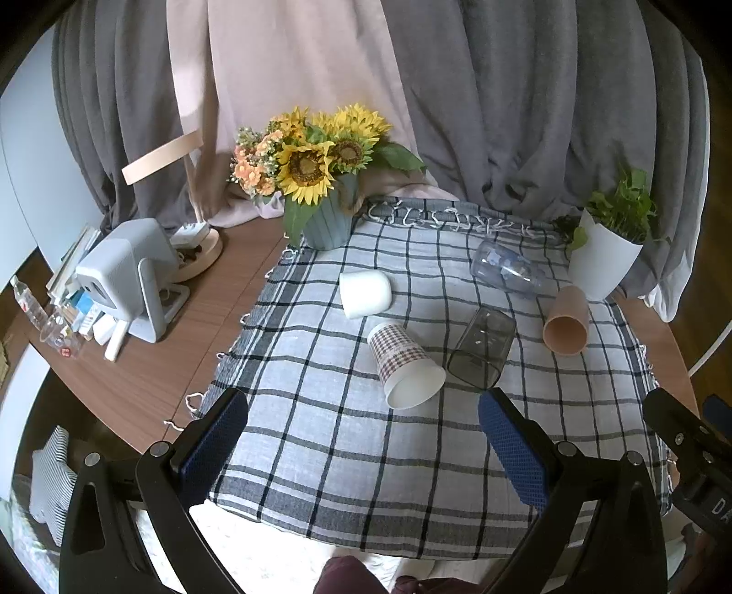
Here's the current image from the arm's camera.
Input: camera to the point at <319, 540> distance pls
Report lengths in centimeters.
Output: 22 centimeters
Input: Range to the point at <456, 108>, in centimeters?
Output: 40 centimeters
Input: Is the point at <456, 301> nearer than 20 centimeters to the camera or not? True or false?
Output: False
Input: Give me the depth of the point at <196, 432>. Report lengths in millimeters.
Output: 74 millimeters
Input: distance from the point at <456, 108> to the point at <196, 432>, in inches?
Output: 22 inches
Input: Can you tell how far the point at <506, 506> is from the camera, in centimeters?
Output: 22 centimeters
